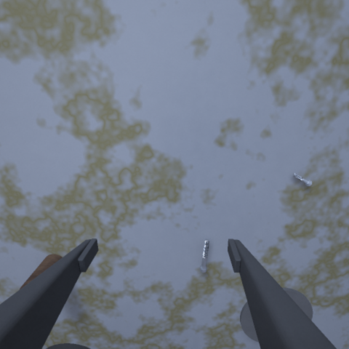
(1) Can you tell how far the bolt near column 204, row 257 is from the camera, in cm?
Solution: 23.2
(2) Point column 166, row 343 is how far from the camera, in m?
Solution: 0.281
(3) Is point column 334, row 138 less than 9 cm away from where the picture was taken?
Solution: nope
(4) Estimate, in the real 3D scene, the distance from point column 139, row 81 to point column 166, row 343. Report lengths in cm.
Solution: 30.6
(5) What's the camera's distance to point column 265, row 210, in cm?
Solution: 22.0
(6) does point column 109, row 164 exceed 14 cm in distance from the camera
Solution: yep
